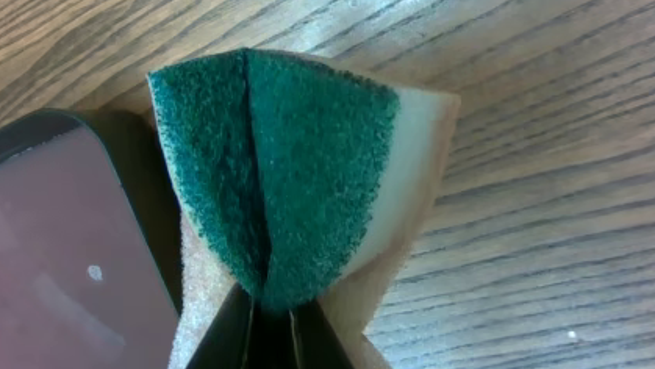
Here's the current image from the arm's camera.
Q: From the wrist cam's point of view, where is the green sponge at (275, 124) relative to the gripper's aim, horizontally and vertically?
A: Right by 1 mm / up by 36 mm
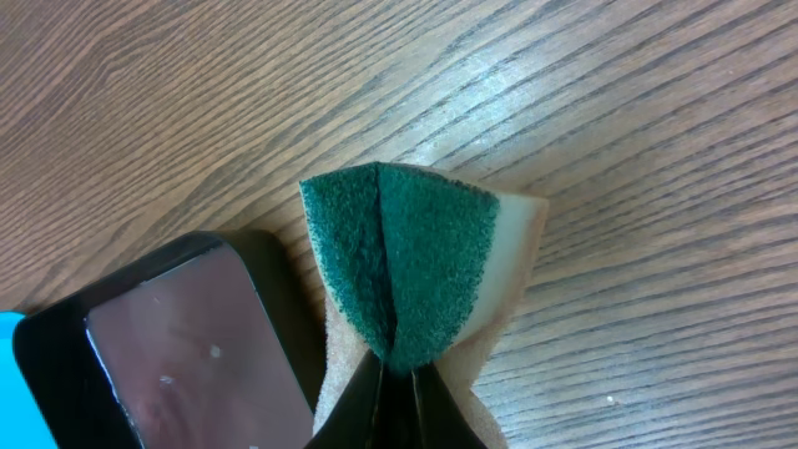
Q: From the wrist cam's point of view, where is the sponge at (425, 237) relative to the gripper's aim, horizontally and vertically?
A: Right by 7 mm / up by 32 mm
